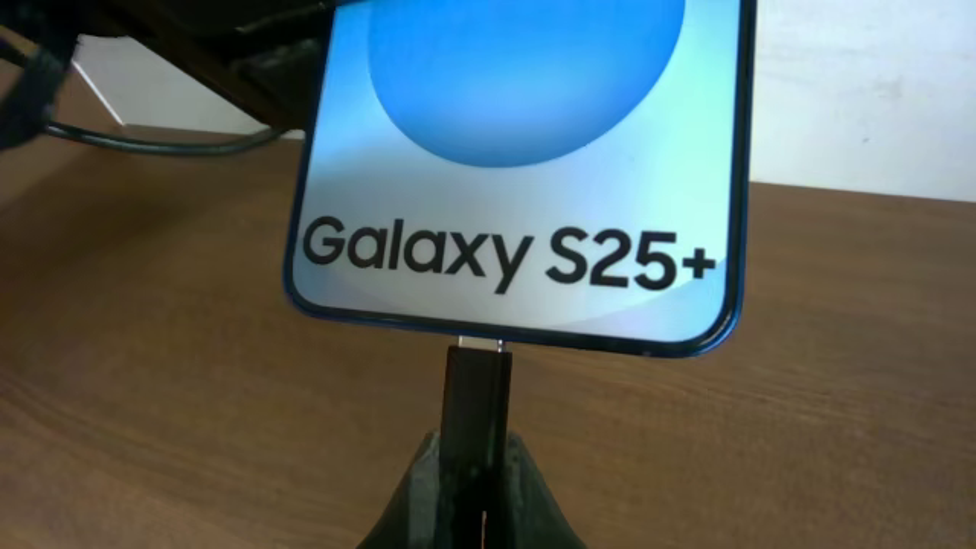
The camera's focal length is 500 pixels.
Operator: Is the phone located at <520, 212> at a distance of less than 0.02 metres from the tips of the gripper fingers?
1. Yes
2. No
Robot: 2
